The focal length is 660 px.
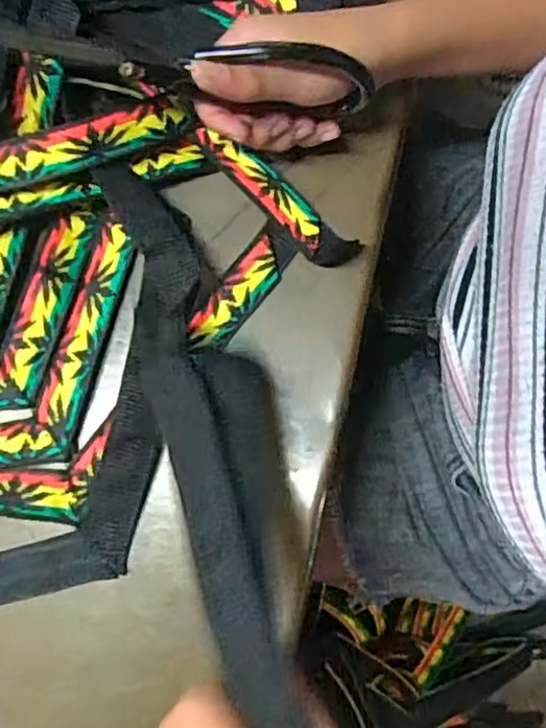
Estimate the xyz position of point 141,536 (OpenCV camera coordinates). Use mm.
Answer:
(-67, 84, 367)

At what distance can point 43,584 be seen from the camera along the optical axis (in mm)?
370

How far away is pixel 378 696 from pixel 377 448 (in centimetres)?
61.0

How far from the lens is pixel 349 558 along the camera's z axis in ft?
1.766

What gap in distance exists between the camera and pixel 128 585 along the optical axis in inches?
14.48

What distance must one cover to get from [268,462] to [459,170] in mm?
306

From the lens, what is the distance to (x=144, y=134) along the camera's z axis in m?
0.356

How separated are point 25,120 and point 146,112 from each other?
7.2cm

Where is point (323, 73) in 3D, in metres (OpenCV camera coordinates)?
(0.025, -0.142, 0.301)

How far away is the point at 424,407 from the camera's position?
514 mm

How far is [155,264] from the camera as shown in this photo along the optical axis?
0.349 meters

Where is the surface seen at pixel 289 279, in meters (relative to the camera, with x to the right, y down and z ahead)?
(0.011, -0.052, 0.376)

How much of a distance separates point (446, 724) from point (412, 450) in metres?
0.666

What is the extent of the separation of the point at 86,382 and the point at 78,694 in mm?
152

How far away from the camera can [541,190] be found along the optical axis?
0.804ft

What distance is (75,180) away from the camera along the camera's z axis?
36.6 cm

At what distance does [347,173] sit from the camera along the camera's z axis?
382mm
